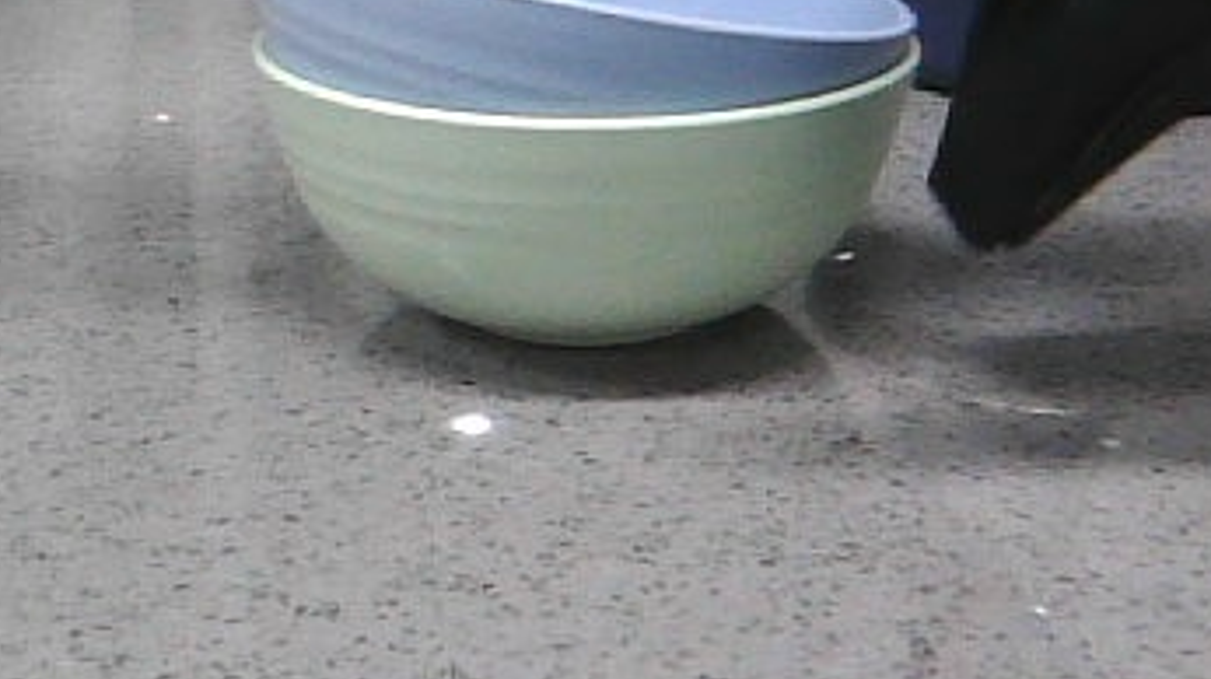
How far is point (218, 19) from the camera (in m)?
0.772
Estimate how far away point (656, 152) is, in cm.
29.2
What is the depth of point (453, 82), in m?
0.291
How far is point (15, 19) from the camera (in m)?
0.757
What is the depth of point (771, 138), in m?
0.298
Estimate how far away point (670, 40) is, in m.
0.284
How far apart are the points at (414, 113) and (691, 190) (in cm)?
4.9
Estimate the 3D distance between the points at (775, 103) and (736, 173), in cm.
1.4
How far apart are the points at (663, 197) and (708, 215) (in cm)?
1.0
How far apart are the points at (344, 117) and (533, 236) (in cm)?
4.0
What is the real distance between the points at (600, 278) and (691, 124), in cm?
3.3
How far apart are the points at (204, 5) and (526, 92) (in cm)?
51.9
